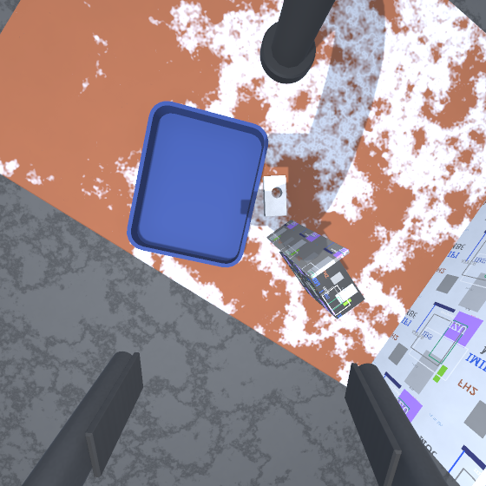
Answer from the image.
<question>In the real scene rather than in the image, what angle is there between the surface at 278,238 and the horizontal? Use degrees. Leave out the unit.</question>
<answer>76</answer>
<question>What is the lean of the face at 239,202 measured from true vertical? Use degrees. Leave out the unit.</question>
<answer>90</answer>
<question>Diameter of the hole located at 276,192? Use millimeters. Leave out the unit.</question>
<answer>19</answer>
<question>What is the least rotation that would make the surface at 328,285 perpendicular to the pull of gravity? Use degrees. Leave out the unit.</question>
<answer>0</answer>
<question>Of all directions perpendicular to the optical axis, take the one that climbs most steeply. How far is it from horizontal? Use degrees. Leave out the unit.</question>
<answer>7</answer>
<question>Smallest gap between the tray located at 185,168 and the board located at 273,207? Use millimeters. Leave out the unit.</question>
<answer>7</answer>
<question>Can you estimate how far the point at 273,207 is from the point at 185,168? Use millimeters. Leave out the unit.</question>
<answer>164</answer>
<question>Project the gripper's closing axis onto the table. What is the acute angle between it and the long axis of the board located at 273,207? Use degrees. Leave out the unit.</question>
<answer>85</answer>
